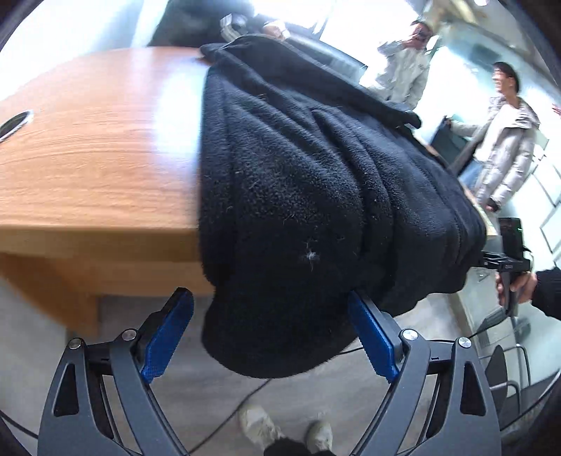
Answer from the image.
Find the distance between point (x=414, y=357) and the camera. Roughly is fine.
2 inches
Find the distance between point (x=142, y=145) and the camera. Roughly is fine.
4 inches
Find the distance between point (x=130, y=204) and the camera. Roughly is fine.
3 inches
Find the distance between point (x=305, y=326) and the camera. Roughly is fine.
4 inches
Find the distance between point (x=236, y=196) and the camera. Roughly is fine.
3 inches
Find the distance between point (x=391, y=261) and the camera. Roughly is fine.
5 inches
